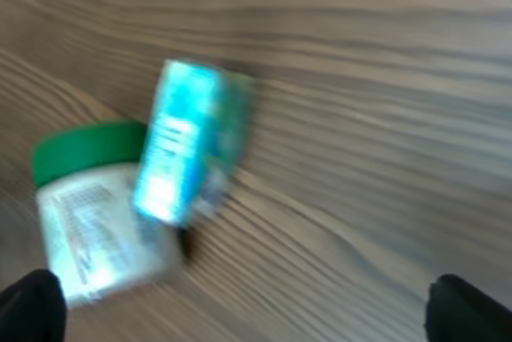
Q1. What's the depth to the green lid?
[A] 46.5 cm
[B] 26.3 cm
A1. B

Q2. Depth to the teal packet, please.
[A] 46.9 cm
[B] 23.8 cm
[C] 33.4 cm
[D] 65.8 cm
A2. B

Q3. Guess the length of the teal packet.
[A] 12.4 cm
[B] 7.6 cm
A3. B

